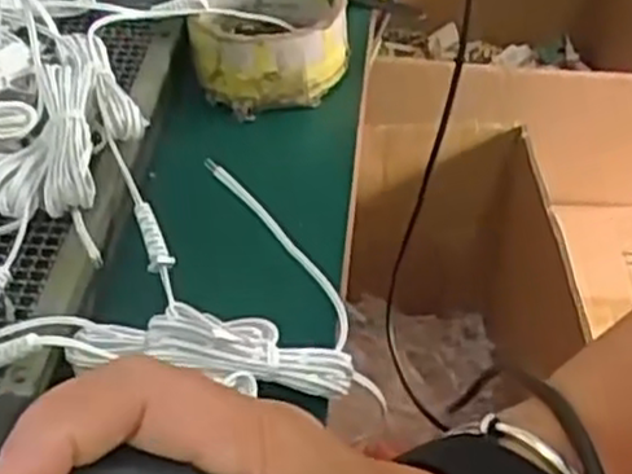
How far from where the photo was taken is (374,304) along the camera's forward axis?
43.27 inches

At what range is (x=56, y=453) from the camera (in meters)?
0.184

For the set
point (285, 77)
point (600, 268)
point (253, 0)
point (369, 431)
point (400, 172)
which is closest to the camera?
point (285, 77)

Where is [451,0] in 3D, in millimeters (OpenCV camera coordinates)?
(222, -387, 1480)

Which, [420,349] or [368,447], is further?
[420,349]

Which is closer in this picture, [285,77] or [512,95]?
[285,77]

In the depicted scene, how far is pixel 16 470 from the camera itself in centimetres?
18.3

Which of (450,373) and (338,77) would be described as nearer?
(338,77)

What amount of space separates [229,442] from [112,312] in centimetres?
15.0

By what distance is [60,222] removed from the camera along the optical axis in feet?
1.200

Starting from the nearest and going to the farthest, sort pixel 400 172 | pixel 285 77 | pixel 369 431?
pixel 285 77
pixel 369 431
pixel 400 172

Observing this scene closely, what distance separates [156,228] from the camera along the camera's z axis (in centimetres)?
37.2

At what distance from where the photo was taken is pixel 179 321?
316 millimetres

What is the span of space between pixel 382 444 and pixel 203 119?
0.505 m

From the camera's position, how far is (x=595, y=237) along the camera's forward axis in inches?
43.91

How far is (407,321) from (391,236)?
0.346 feet

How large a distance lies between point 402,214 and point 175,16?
0.585 meters

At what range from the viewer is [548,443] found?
0.840 ft

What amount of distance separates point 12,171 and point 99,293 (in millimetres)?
64

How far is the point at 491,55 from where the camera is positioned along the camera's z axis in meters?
1.612

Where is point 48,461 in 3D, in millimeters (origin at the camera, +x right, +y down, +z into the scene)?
(-54, 45, 184)

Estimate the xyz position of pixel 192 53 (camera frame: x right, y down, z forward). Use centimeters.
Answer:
(-6.3, -9.3, 45.9)
